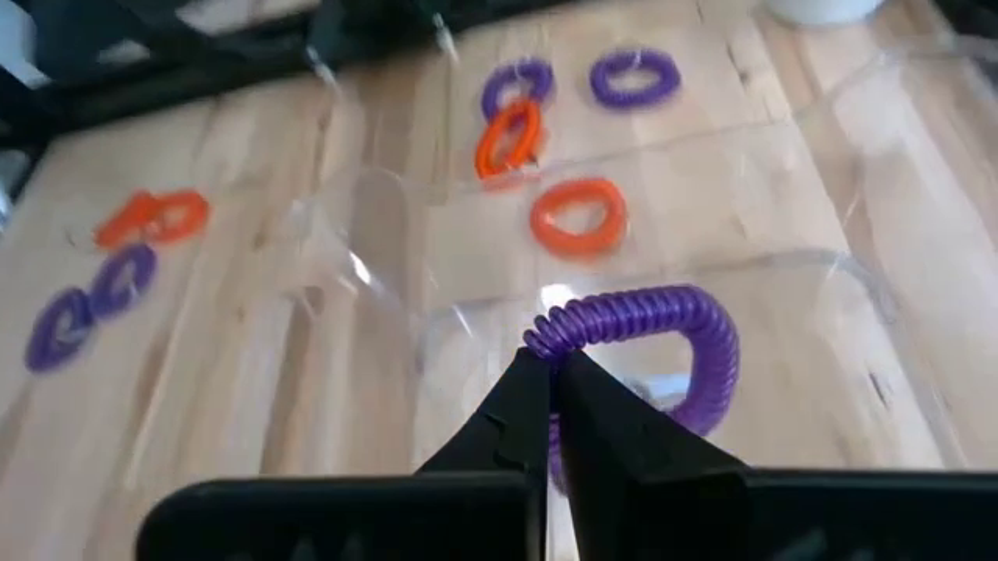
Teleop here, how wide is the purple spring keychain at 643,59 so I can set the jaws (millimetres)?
55
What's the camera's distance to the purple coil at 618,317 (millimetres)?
106
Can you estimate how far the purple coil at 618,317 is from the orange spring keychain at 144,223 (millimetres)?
422
